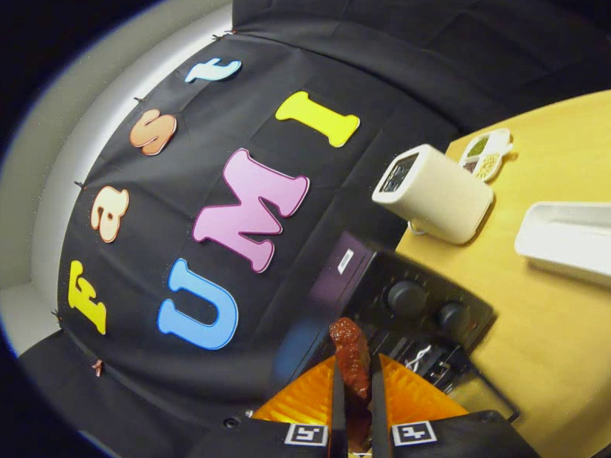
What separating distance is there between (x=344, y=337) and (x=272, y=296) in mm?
710

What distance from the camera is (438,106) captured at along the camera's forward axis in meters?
0.813

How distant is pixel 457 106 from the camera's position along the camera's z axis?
2.492 ft

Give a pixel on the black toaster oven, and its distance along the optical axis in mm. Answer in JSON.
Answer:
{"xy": [420, 313], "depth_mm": 208}

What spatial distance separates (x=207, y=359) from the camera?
76.5 cm

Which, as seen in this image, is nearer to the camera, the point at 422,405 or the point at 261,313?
the point at 422,405

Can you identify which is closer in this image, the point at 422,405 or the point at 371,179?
the point at 422,405

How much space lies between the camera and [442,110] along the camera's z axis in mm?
816

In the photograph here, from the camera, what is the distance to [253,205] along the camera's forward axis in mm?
826

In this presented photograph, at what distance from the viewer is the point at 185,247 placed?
0.819 m

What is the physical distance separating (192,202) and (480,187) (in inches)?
33.37

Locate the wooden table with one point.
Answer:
[587, 337]

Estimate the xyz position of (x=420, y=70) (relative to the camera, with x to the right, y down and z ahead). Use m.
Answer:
(0.390, -0.727, 0.720)

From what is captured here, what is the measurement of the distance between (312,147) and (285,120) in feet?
0.575

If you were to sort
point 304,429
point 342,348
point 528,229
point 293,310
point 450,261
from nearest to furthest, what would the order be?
1. point 304,429
2. point 342,348
3. point 528,229
4. point 450,261
5. point 293,310

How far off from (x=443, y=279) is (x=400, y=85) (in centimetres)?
100.0

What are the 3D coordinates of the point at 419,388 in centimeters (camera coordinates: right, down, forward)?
(4.7, 8.0, 8.1)

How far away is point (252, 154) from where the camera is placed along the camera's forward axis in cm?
85.0

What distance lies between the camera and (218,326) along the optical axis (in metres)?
0.781
